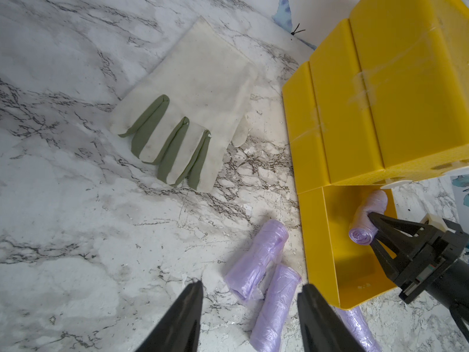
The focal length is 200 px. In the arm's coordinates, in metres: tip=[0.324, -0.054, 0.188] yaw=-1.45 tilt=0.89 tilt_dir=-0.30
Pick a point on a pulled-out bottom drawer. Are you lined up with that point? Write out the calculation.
Pulled-out bottom drawer: pixel (358, 275)
Spot straight below the gripper: (183, 266)
Error right in the picture ≈ 0.311 m
Error up in the picture ≈ -0.023 m
Picture right, in the arm's axes = (cos(yaw), sin(yaw)) = (cos(-1.45), sin(-1.45)) = (0.121, -0.993)
Picture up, in the arm's axes = (-sin(yaw), cos(yaw)) = (0.993, 0.121)
Move = error right · picture right + error up · picture up = 0.311 · (0.121, -0.993) + (-0.023) · (0.993, 0.121) = (0.015, -0.312) m
Goal = tip + move = (0.324, -0.054) + (0.015, -0.312) = (0.339, -0.366) m
Distance to move = √(0.015² + (-0.312)²) = 0.312 m
Lined up (within 0.02 m)? 0.312 ≥ 0.02, so no
